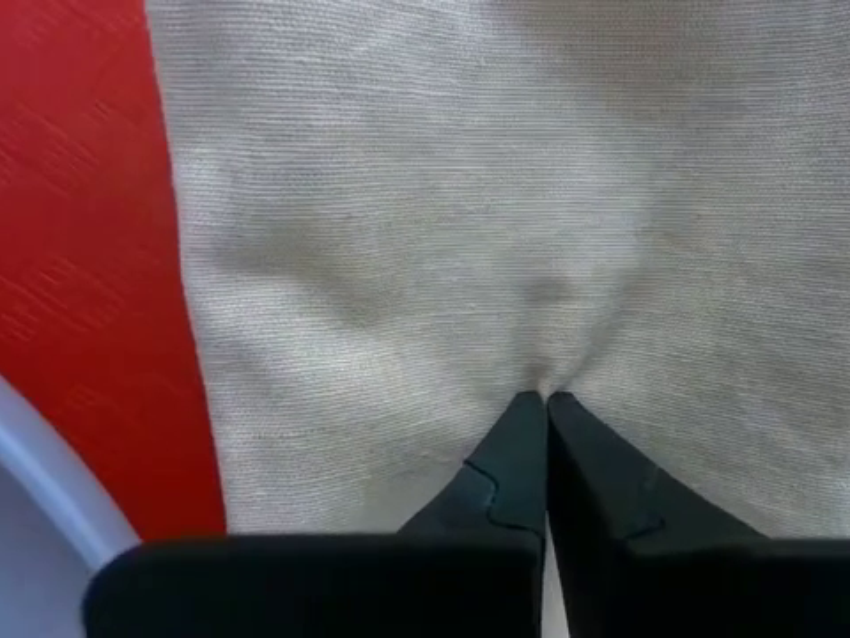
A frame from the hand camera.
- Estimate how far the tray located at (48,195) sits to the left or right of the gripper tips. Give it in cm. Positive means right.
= -8.2
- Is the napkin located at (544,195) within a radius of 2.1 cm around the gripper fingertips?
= no
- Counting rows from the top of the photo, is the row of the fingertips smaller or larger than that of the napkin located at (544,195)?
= larger
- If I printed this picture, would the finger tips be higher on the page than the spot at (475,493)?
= yes
